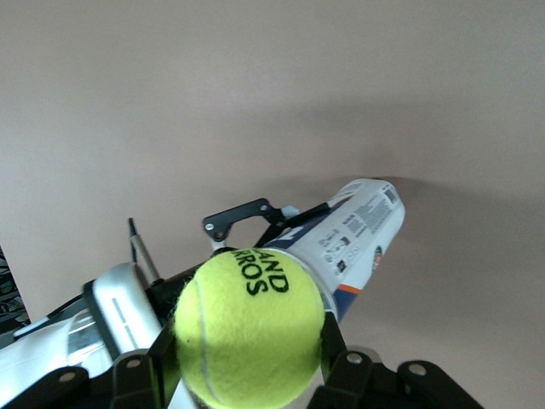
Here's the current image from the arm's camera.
3D distance between the surface at (156, 294) and the yellow tennis ball near (247, 328) (centimeters): 13.6
dist the surface at (200, 201) to the surface at (115, 165) (centimeters): 19.8
the yellow tennis ball near (247, 328) z distance from camera (centimeters): 12.7
depth of the surface at (194, 357) (centimeters): 12.6
further back: the surface at (156, 294) or the surface at (95, 123): surface at (95, 123)
